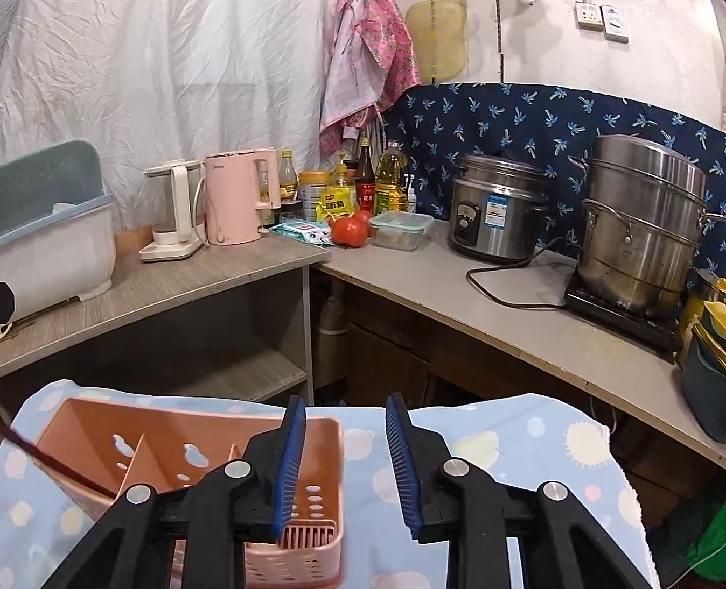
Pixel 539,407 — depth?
Around 13 in.
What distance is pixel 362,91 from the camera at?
Depth: 42 in.
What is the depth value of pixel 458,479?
Somewhere near 3 in.
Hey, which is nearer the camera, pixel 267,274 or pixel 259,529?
Closer: pixel 259,529
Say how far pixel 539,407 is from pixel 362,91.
It's about 45 in.
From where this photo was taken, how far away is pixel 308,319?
Roughly 32 in.
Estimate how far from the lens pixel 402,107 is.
The depth is 45 in.
